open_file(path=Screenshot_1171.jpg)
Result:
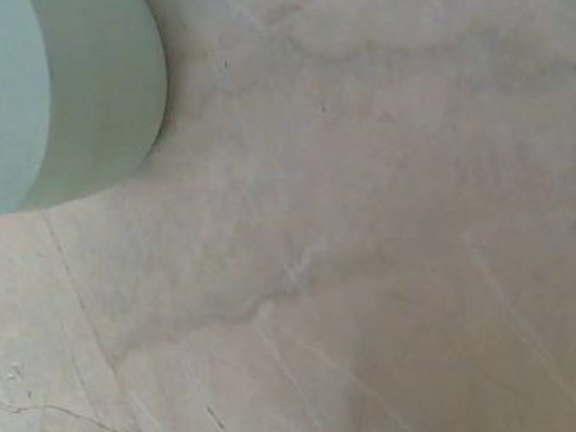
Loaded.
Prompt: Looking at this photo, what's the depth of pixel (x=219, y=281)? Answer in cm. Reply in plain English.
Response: The camera is 10.7 cm from pixel (x=219, y=281).

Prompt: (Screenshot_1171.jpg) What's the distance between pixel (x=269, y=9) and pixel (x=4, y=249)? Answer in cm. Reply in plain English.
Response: Approximately 8.0 cm.

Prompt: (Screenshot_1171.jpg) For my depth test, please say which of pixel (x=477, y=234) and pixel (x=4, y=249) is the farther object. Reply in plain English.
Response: Pixel (x=4, y=249), by depth.

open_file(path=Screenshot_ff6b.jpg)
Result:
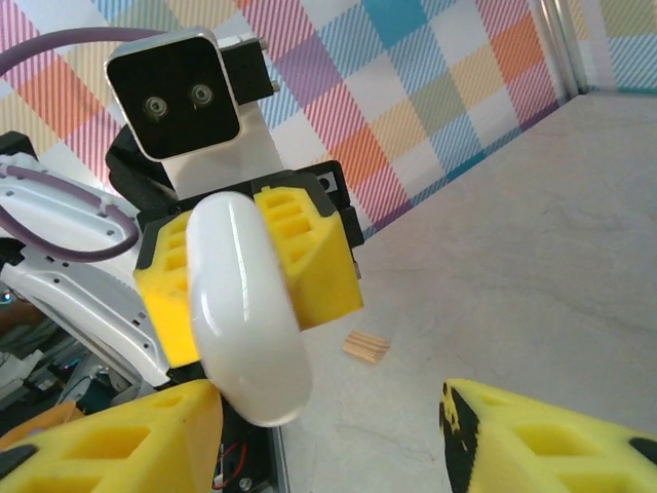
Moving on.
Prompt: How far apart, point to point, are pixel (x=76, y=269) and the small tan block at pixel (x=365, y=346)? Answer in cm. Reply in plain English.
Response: approx 34.1 cm

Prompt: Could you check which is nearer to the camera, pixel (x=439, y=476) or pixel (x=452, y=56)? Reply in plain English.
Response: Going with pixel (x=439, y=476).

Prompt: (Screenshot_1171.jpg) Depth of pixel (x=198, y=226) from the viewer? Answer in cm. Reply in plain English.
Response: I'd say 10.7 cm.

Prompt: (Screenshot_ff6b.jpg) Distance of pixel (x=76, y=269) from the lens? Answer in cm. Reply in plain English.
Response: I'd say 40.8 cm.

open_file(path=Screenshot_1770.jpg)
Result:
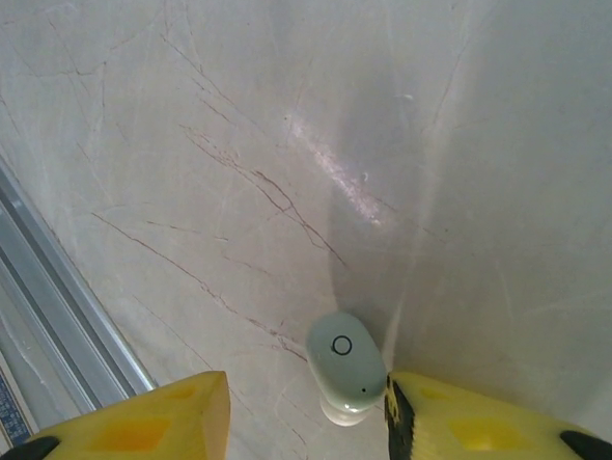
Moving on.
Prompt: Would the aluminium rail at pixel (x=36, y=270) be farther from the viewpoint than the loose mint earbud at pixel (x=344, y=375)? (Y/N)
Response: Y.

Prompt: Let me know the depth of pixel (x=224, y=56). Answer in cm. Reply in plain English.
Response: Close to 9.9 cm.

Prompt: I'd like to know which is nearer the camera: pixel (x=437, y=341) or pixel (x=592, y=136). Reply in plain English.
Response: Pretty sure it's pixel (x=592, y=136).

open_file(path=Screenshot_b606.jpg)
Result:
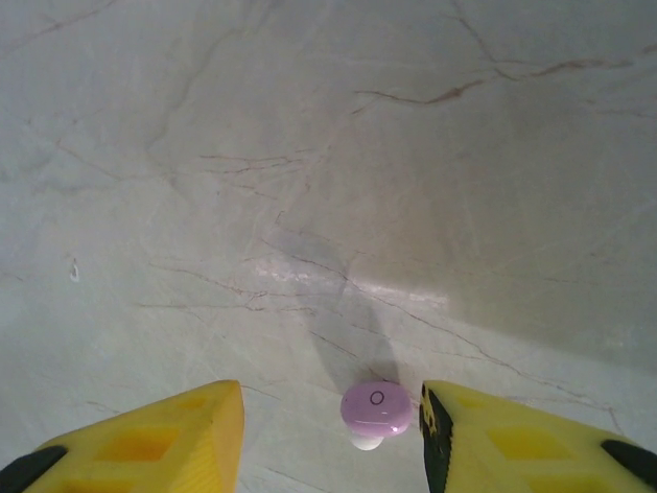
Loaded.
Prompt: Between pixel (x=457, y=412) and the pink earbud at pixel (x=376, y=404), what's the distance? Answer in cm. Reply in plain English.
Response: Estimated: 5.1 cm.

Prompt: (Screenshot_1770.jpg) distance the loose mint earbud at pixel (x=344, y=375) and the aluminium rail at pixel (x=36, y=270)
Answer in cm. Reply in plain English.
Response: About 15.4 cm, straight-line.

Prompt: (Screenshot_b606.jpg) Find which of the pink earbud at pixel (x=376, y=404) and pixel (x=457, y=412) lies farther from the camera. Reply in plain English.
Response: The more distant is the pink earbud at pixel (x=376, y=404).

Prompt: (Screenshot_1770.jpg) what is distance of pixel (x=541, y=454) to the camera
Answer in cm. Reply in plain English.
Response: Close to 5.8 cm.

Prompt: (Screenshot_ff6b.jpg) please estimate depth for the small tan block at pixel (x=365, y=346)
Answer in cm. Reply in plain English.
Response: About 51.7 cm.

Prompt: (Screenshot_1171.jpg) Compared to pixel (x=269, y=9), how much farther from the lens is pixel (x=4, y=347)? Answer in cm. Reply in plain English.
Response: Roughly 5.4 cm.

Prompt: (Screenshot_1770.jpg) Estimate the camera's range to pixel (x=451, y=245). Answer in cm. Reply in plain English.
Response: 8.0 cm or so.

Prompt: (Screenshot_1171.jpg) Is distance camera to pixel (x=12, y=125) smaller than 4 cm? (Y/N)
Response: N.

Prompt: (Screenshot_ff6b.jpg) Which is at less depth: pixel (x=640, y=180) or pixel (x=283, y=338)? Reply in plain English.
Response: Pixel (x=283, y=338), it seems.

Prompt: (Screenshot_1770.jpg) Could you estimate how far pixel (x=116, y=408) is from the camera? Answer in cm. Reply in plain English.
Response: Approximately 7.1 cm.

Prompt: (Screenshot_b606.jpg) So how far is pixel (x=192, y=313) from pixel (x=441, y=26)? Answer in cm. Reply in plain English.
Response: About 12.1 cm apart.

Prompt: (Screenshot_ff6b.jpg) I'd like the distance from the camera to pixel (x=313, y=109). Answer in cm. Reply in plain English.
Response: Pixel (x=313, y=109) sits about 69.9 cm away.

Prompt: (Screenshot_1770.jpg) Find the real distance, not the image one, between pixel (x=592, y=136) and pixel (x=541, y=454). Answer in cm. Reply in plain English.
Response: 4.9 cm

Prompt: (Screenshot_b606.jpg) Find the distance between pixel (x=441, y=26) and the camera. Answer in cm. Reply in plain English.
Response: It's 9.1 cm away.

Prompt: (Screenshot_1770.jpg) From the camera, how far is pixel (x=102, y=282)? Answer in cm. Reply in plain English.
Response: 14.9 cm or so.

